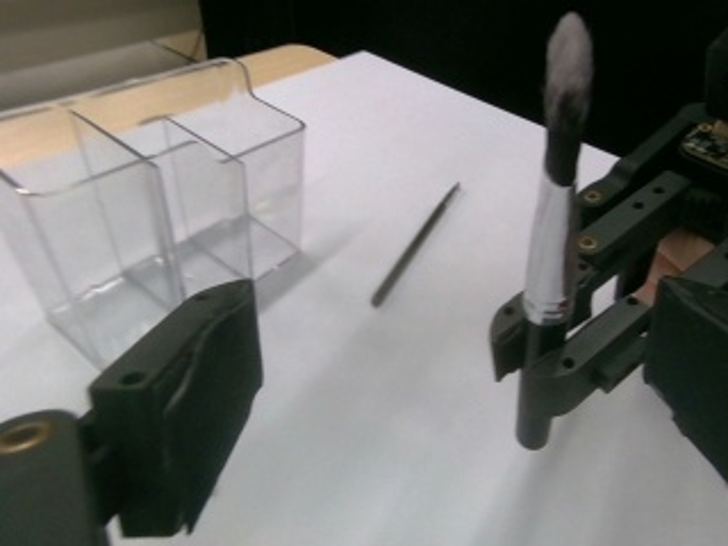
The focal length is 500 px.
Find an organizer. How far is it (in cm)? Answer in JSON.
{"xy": [135, 176], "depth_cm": 18.2}
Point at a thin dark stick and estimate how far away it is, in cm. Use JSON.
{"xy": [396, 271], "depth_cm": 30.3}
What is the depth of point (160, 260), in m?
0.214
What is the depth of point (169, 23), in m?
1.447
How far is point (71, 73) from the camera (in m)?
1.300
